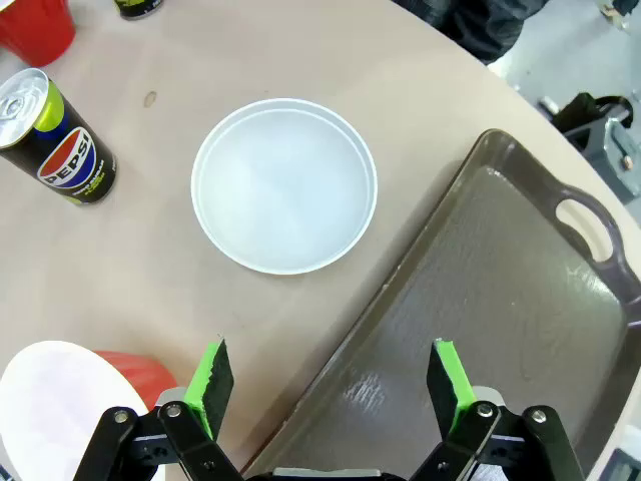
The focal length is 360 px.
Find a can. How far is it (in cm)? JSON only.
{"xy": [47, 140], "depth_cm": 15.0}
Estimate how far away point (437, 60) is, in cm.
30.1
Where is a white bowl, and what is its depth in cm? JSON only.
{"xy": [283, 175], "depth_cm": 26.2}
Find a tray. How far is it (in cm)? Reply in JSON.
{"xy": [497, 278], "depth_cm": 27.0}
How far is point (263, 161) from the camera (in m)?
0.262
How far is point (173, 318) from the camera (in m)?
0.236
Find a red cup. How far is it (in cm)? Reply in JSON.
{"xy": [150, 378], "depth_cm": 17.8}
